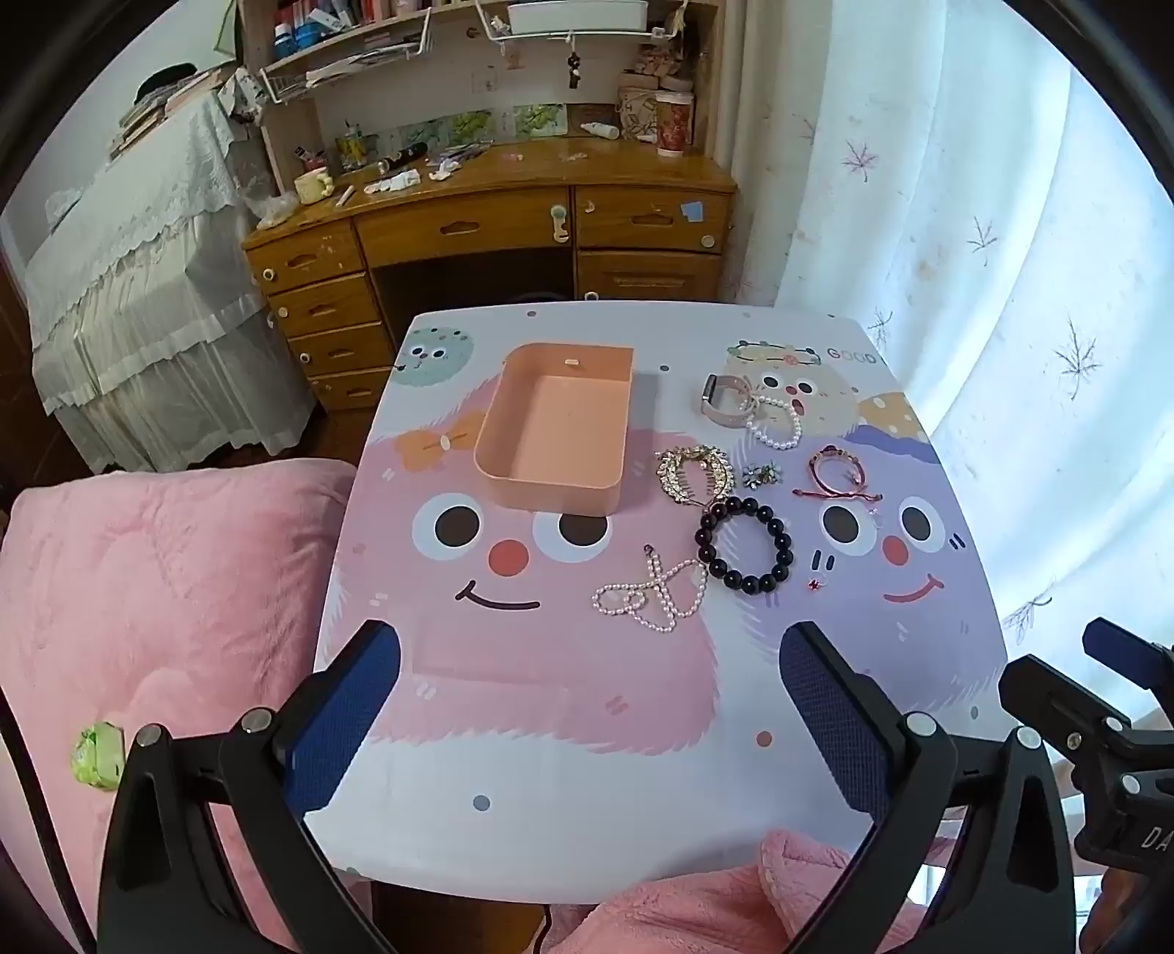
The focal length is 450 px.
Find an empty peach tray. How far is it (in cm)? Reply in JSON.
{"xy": [558, 433], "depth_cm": 44.3}
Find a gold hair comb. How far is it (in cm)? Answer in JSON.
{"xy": [695, 470], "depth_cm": 41.7}
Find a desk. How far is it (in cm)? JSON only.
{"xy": [558, 822], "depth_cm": 25.7}
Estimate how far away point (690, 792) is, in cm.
26.7
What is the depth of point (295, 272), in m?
0.847
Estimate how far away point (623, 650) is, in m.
0.328
